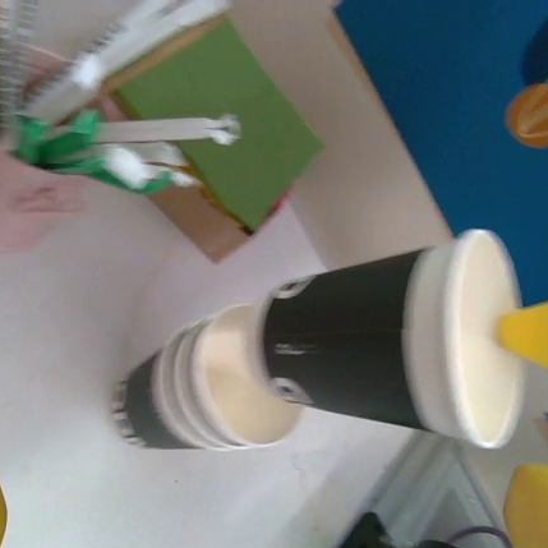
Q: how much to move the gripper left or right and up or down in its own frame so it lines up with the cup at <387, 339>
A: To line the gripper up with the cup at <387, 339> in its own frame, it should move 2.0in right and 0.9in down.
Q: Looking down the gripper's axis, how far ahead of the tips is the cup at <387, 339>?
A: For the fingertips to be even with the cup at <387, 339>, the arm must advance 3.8in.
